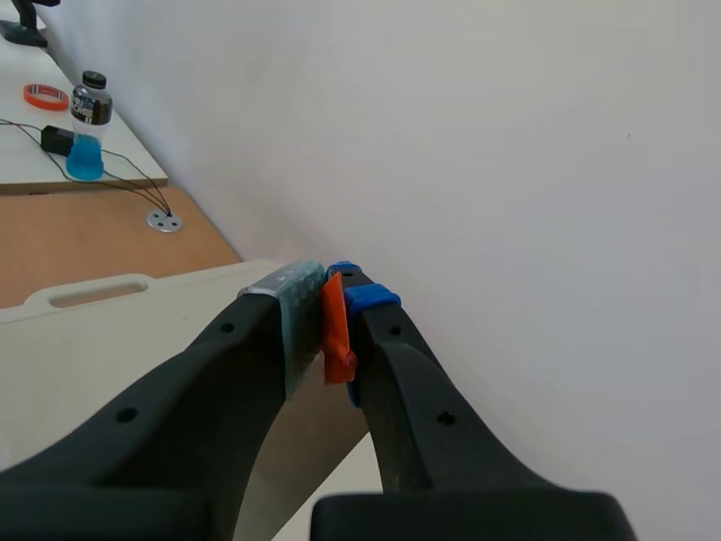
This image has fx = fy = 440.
how long is the blue liquid near (83, 163) actually, not in the image
I need it in cm. Format: JSON
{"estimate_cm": 9.2}

